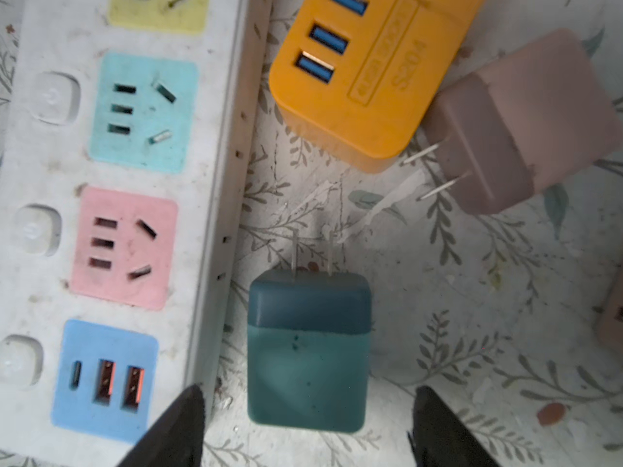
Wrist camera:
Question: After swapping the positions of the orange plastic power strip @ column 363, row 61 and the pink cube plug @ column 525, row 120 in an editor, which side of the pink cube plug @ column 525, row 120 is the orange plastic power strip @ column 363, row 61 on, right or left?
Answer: Right.

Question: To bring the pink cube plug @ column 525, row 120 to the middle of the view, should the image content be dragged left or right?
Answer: Left.

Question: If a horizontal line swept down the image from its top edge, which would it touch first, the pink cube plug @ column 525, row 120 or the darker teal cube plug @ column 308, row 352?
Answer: The pink cube plug.

